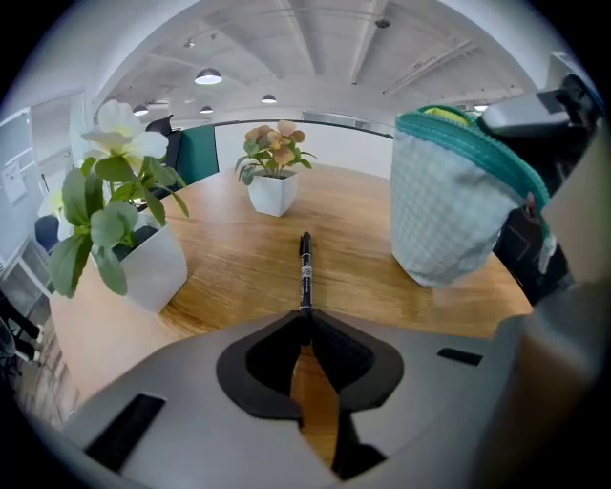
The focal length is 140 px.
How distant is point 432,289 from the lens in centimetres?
14.7

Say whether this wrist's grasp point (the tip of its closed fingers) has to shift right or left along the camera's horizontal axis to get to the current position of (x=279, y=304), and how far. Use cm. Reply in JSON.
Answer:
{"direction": "left", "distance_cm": 3.0}

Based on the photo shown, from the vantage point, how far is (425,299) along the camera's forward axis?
0.136 m

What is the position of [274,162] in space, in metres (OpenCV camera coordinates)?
(-0.041, -0.108, 0.183)

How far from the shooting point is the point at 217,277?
135mm

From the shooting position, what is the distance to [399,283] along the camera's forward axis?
0.155m

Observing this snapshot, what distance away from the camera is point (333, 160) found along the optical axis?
745 millimetres

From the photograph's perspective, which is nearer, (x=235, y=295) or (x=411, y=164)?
(x=411, y=164)

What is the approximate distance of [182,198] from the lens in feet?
0.906

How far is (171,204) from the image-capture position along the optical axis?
248 millimetres

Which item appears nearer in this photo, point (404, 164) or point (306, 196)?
point (404, 164)

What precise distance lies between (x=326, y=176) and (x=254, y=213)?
38.9 cm

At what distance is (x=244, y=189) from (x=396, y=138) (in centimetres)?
32.8

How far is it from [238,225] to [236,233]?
0.020 metres

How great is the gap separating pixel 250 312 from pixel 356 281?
0.114 m

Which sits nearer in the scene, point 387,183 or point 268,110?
point 387,183

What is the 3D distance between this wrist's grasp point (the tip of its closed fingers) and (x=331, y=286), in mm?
41

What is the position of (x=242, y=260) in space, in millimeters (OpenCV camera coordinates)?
(-72, 23, 159)

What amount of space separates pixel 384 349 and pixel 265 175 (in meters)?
0.228

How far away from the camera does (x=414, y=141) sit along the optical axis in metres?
0.081

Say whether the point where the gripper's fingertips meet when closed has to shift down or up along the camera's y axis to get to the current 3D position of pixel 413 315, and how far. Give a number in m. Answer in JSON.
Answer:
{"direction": "down", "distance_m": 0.026}

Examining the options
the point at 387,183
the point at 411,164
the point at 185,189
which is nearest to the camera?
the point at 411,164

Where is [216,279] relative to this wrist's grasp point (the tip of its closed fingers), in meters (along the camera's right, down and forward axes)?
(-0.099, -0.013, 0.024)

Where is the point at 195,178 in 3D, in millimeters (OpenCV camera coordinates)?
(-880, -507, 949)

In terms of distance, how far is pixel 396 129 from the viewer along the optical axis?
9.2 cm

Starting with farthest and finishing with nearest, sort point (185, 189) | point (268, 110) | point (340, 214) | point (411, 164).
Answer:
point (268, 110), point (185, 189), point (340, 214), point (411, 164)

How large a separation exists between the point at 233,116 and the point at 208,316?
7100 millimetres
